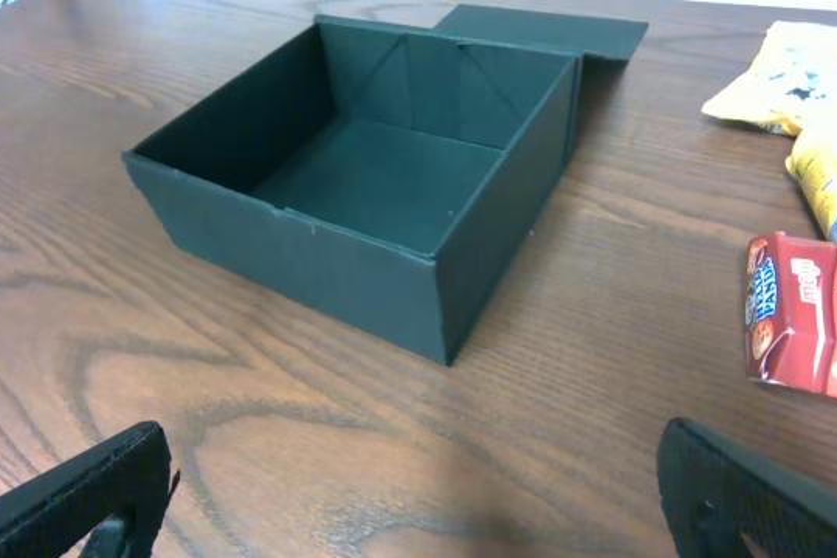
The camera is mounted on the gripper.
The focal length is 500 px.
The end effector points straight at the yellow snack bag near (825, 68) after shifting 11.1 in to the right and 2.3 in up.
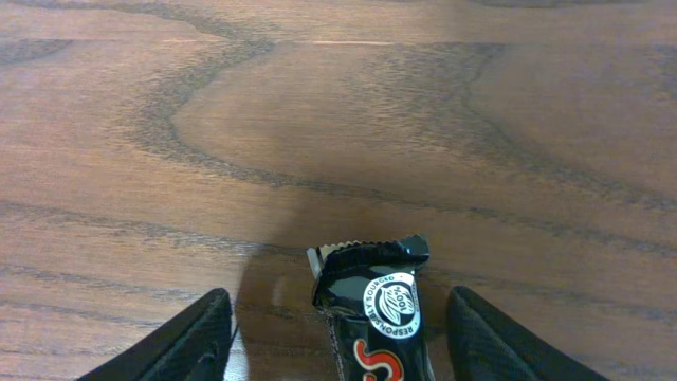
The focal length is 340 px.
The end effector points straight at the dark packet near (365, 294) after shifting 0.3 in to the right and 0.6 in up.
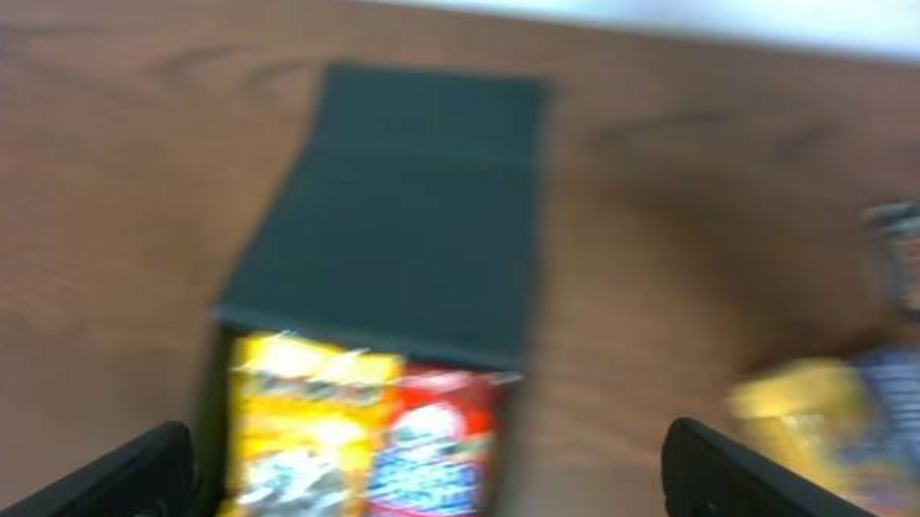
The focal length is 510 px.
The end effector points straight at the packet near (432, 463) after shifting 0.2 in to the right and 5.4 in down.
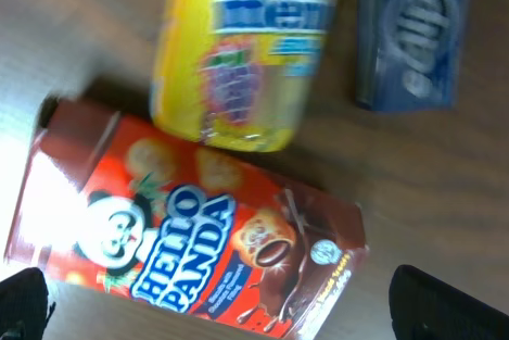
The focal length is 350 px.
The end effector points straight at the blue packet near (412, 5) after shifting 3.2 in to the right and 2.8 in up.
